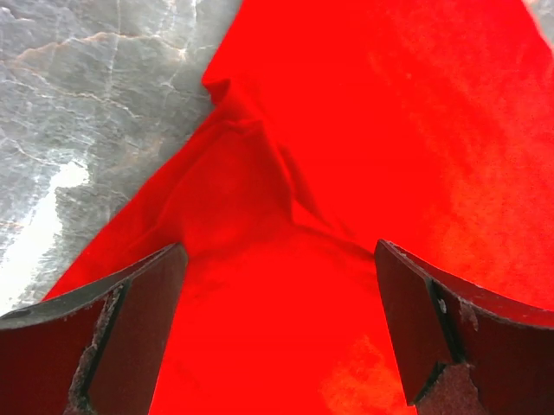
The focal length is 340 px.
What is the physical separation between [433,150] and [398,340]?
4.96 inches

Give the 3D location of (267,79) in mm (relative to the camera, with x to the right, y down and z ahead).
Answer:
(-6, -61, 158)

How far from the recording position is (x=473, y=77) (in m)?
0.21

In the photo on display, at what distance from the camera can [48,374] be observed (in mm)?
64

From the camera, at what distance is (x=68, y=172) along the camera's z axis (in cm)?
13.3

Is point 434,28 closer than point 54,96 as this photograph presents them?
No

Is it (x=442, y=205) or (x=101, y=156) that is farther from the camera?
(x=442, y=205)

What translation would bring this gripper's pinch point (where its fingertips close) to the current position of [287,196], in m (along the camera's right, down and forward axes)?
(0.005, -0.025, 0.022)

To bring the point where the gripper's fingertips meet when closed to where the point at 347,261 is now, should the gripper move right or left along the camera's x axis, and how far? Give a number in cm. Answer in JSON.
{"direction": "right", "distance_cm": 3.9}

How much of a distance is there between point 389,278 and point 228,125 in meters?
0.10

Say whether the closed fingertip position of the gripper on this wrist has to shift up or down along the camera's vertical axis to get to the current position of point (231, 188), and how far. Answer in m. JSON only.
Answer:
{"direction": "up", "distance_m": 0.028}

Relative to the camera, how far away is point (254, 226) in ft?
0.56

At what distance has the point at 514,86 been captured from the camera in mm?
222

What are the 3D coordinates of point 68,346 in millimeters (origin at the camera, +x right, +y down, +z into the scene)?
(-44, 29, 70)

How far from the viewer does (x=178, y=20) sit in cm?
14.1

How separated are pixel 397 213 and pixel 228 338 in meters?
0.12

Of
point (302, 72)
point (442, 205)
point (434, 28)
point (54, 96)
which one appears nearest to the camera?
point (54, 96)

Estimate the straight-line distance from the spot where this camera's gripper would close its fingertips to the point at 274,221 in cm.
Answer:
2.7

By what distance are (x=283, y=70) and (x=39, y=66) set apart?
9.8cm

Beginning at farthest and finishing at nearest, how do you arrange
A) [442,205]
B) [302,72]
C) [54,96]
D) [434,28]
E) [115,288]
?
[442,205] > [434,28] > [302,72] > [54,96] > [115,288]

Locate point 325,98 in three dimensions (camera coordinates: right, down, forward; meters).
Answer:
(0.022, -0.056, 0.171)

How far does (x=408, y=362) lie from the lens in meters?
0.11

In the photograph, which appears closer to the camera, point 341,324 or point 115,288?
point 115,288

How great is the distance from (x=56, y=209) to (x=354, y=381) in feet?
0.62

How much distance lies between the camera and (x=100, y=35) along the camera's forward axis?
5.16 inches

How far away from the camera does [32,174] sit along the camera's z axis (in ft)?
0.42

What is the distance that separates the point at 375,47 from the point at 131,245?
156 millimetres
